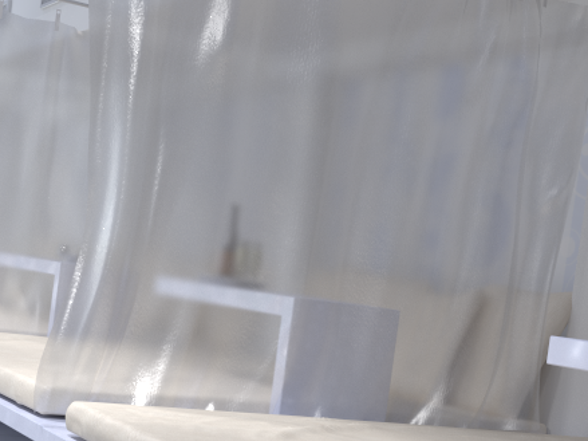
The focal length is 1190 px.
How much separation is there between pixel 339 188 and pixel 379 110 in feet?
0.97

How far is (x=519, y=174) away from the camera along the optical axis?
4.10 metres

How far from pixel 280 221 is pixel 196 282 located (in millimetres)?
348

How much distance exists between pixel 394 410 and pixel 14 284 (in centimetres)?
230

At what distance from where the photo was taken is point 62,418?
11.4ft

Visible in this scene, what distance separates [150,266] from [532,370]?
151cm

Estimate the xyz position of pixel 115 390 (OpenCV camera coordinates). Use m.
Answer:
(-0.52, 0.50, 3.43)

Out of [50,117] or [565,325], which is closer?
[565,325]

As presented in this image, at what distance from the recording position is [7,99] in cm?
549

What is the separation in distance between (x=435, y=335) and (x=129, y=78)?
1.39 metres

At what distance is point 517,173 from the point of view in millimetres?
4093

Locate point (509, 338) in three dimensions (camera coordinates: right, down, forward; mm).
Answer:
(757, 417, 4225)

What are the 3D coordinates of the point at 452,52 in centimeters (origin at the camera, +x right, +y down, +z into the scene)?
(51, -54, 398)

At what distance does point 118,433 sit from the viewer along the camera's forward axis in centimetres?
284

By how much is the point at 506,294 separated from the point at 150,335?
1.31 metres

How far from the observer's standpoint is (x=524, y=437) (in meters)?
3.76

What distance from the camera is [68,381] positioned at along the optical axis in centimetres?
333

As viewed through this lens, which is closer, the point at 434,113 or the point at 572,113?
the point at 434,113

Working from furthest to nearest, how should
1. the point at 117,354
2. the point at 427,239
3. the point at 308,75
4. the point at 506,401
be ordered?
1. the point at 506,401
2. the point at 427,239
3. the point at 308,75
4. the point at 117,354

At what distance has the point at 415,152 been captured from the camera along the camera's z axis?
3.90 m

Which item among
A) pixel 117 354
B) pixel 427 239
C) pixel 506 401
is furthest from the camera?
pixel 506 401

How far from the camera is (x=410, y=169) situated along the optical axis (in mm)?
3891

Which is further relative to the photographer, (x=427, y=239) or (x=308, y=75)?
(x=427, y=239)
